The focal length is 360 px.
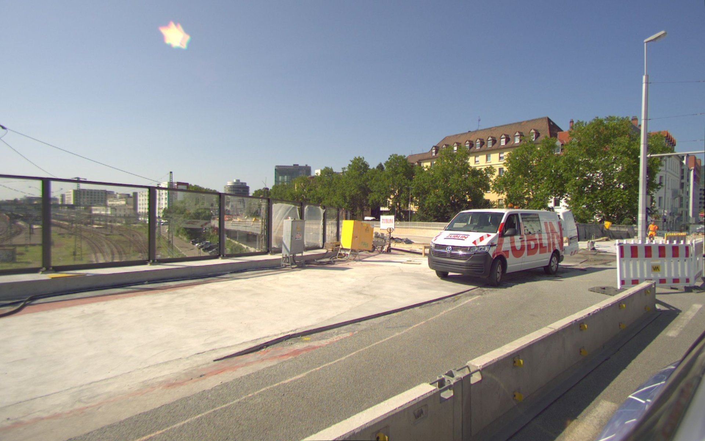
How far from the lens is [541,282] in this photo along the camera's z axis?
888 centimetres

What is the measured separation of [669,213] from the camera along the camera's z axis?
5574 cm

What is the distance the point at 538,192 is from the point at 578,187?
729cm

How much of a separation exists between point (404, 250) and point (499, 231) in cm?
1120

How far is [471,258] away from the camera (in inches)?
354

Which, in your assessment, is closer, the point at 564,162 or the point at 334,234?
the point at 334,234

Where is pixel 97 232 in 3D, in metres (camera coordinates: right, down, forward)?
(-5.48, 0.35, 7.99)

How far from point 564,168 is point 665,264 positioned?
44.9 m

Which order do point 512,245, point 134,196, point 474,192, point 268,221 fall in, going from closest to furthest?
point 134,196
point 512,245
point 268,221
point 474,192

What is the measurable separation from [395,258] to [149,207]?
9.54 meters

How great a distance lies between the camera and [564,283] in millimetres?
8926

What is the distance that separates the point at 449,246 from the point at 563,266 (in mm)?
6289

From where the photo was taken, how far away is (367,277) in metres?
9.82

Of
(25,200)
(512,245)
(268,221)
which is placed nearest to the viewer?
(25,200)

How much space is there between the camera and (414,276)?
10181mm

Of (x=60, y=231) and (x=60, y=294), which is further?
(x=60, y=231)

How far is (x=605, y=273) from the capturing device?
10.6 meters

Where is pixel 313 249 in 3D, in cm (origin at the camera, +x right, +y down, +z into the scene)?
(-140, 130, 1480)

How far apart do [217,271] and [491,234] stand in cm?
711

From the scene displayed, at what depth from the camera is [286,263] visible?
11.1m

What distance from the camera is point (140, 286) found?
7585 millimetres

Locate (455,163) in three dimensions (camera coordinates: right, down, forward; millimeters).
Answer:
(21913, -10281, 73990)

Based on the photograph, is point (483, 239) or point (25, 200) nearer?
point (25, 200)
